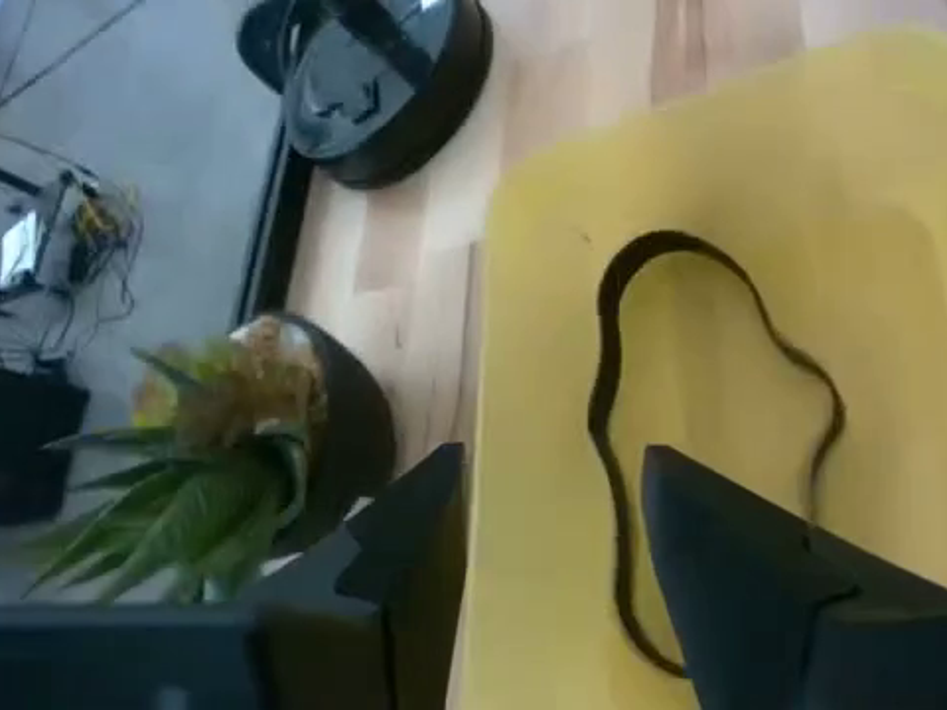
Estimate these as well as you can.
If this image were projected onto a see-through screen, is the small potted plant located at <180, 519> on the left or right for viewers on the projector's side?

left

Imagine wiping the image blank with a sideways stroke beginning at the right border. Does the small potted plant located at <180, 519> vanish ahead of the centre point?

no

